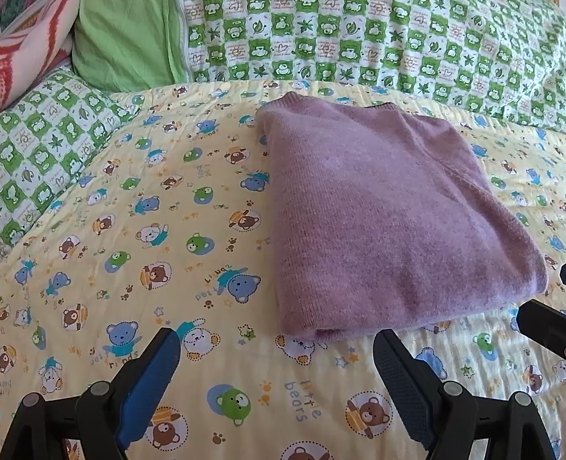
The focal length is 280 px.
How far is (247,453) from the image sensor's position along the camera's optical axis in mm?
139

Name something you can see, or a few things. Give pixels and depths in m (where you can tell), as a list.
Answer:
- yellow bear-print bedcover (148, 269): 0.255 m
- green checked quilt (371, 32): 0.421 m
- purple knitted sweater (384, 220): 0.200 m
- green checked pillow (27, 157)

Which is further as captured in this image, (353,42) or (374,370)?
(353,42)

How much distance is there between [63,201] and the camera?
0.336 metres

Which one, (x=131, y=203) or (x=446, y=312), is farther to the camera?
(x=131, y=203)

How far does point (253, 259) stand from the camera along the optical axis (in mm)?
265

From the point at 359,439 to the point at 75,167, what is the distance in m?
0.536

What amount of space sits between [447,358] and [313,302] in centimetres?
13.9

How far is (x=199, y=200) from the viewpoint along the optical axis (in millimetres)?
323

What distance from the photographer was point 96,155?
0.406 m

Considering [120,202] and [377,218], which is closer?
[377,218]

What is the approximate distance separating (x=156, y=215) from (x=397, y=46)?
0.545 metres

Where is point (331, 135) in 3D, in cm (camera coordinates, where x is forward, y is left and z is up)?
(27.8, -5.1, 10.0)

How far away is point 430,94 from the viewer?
512 mm

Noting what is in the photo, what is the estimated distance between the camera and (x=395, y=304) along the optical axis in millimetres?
183

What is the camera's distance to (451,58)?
1.416ft

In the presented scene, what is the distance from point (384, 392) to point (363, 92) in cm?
50.9

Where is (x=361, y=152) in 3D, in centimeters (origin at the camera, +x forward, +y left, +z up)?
(26.6, -8.0, 7.9)
